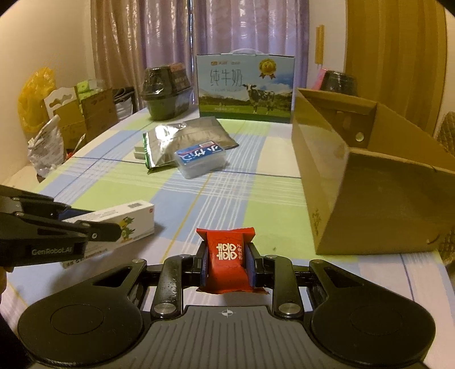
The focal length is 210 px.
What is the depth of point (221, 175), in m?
0.37
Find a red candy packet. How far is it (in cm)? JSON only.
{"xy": [228, 276], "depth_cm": 11.8}
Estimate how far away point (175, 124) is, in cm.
40.0
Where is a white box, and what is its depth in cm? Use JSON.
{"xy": [133, 217], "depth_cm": 21.8}
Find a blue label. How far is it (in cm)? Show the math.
Pixel: (190, 154)
Opposite edges: (180, 157), (218, 145)
Span in pixels = √((218 − 180)² + (157 − 145)²) = 40 px
Real span ≈ 7.4 cm
Depth = focal length × real span / span in pixels = 210 × 7.4 / 40 = 38.9 cm
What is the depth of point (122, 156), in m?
0.44
